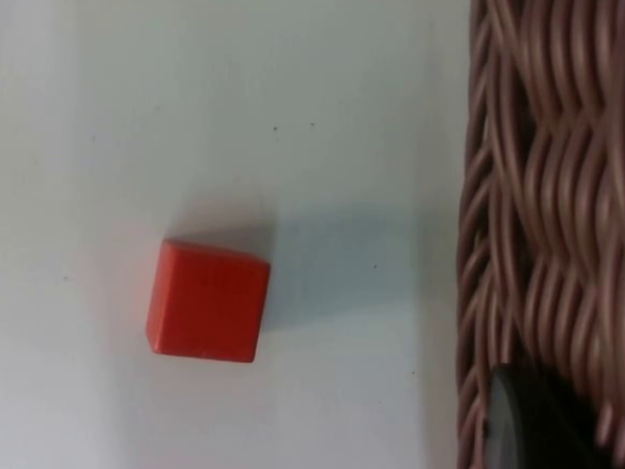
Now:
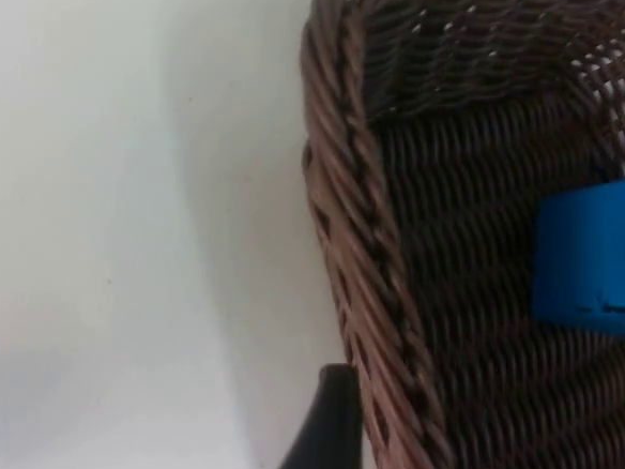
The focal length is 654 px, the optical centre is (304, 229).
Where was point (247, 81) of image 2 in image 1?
out of view
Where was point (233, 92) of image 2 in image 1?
out of view
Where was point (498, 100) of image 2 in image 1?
out of view
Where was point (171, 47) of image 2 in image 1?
out of view
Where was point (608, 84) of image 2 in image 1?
out of view
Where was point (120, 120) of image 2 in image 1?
out of view
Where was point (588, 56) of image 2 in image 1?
out of view
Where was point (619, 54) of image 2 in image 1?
out of view
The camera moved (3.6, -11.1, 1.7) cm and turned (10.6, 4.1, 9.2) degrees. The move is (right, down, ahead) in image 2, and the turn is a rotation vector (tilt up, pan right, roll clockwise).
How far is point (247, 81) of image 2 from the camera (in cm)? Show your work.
Same point in image 1: out of view, so can't triangulate
Estimated depth ≈ 24.8 cm
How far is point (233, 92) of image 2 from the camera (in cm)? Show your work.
Same point in image 1: out of view, so can't triangulate
Estimated depth ≈ 24.5 cm
